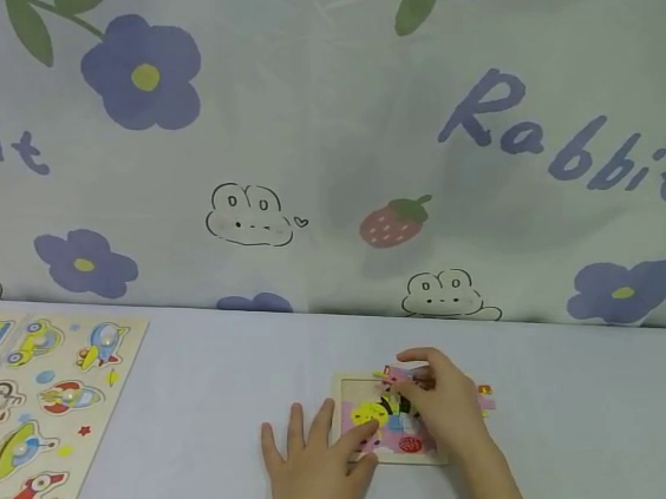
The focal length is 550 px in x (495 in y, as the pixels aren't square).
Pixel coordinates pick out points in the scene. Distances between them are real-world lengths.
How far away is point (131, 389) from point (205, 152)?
282 millimetres

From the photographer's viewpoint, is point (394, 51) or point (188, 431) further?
point (188, 431)

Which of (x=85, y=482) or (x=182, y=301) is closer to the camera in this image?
(x=85, y=482)

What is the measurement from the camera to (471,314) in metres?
0.660

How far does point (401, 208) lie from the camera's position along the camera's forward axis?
0.555 m

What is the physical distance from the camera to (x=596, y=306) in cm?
63.5

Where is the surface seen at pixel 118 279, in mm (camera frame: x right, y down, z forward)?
(-251, 39, 633)

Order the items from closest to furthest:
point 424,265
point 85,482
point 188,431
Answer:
point 85,482
point 188,431
point 424,265

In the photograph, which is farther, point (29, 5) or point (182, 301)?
point (182, 301)

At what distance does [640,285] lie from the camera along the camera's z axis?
59.7cm

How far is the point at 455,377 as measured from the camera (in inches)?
19.33

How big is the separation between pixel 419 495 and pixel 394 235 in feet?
0.918

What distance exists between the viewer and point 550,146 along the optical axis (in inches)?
19.46

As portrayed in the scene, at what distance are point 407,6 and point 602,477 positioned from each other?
0.477 m

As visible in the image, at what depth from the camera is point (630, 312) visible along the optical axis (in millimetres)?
635

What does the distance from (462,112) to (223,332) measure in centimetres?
37.4

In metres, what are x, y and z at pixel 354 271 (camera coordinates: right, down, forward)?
(0.024, 0.028, 0.618)

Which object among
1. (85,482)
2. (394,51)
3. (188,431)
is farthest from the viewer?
(188,431)

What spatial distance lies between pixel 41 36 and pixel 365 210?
323 mm

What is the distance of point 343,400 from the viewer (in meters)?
0.554

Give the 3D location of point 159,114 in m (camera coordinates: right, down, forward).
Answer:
(-0.156, -0.134, 0.493)

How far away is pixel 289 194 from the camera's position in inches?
20.93

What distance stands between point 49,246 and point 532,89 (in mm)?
528
